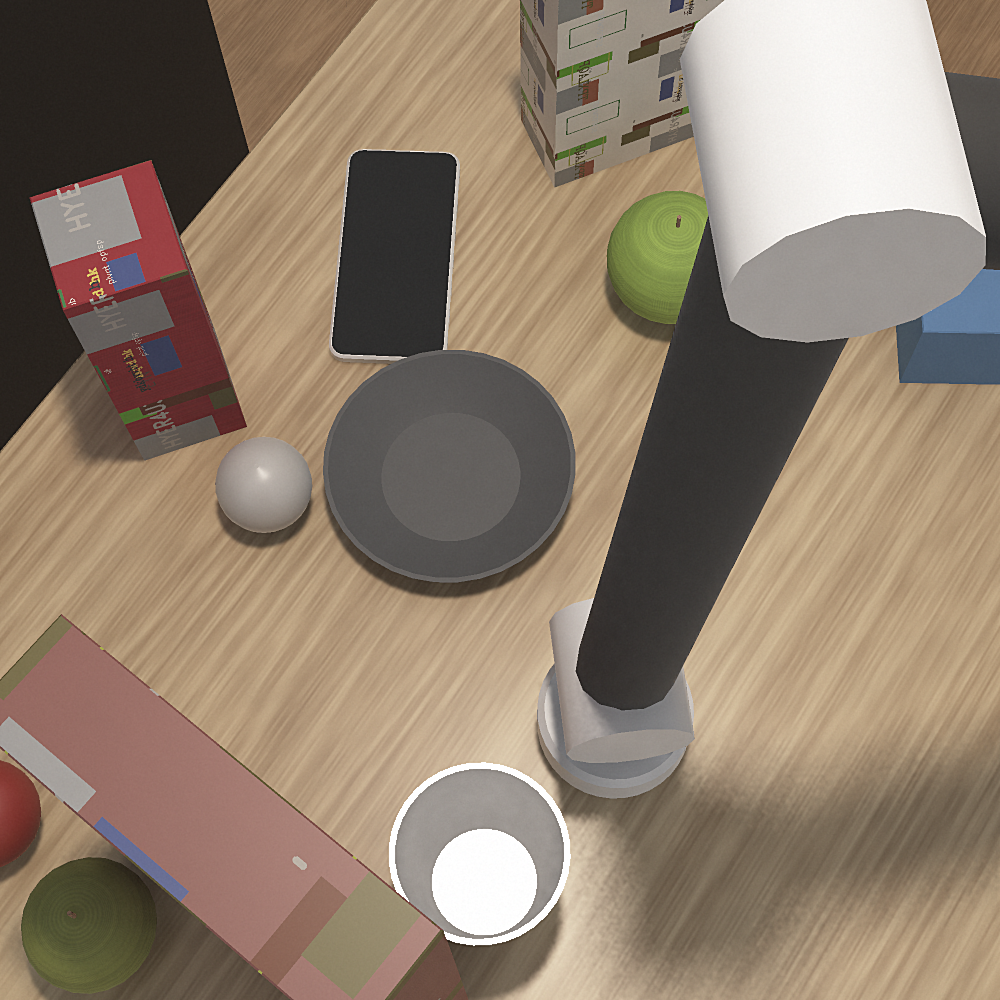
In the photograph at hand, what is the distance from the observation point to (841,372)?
105.6cm

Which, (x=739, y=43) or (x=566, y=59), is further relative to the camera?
(x=566, y=59)

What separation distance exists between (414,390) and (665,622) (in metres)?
0.37

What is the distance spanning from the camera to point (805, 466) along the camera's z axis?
1033mm

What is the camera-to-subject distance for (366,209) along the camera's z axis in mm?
1096

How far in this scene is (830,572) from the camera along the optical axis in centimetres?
100.7

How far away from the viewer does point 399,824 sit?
0.86 meters

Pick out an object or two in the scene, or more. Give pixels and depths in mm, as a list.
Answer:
- cup (480,852): 946 mm
- plate (449,466): 1033 mm

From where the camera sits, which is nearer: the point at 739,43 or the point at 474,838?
the point at 739,43

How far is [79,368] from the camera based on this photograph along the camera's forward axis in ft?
3.50

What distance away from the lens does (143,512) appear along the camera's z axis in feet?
3.38

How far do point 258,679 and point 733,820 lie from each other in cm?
28.4

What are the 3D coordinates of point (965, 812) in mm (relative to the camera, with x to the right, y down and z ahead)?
(261, 175, 953)

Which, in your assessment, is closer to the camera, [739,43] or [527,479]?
[739,43]

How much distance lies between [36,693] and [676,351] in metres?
0.31

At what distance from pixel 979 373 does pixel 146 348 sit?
49.7 cm

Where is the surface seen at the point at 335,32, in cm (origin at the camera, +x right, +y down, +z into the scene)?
(-19.7, -55.9, 203.3)

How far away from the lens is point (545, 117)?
106.0 cm
